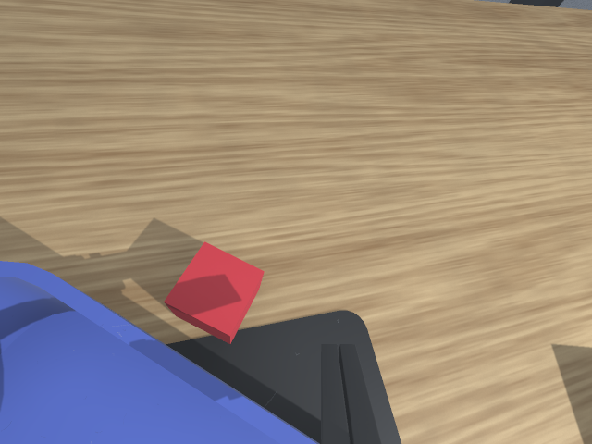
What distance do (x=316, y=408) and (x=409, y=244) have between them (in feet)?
0.45

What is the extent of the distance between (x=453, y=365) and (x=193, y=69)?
0.33 meters

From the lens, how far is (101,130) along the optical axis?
0.24 metres

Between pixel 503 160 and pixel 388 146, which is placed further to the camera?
pixel 503 160

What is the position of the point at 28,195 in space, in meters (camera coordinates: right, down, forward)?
(-0.182, -0.018, 0.208)

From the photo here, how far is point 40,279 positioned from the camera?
0.12 m

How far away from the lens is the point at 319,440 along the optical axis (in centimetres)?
17.3

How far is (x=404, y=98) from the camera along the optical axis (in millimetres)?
332

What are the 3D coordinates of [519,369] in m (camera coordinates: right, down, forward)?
(0.157, 0.103, 0.215)

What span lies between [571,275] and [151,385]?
331 millimetres

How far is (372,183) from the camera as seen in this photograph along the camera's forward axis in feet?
0.88

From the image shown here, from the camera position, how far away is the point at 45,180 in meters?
0.21

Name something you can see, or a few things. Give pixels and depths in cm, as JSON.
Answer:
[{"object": "cube", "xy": [215, 292], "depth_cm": 16.3}]

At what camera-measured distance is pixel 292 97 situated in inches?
11.82

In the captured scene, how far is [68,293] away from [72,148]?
0.16 meters

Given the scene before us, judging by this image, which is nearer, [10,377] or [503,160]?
[10,377]

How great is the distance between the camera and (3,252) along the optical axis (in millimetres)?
189
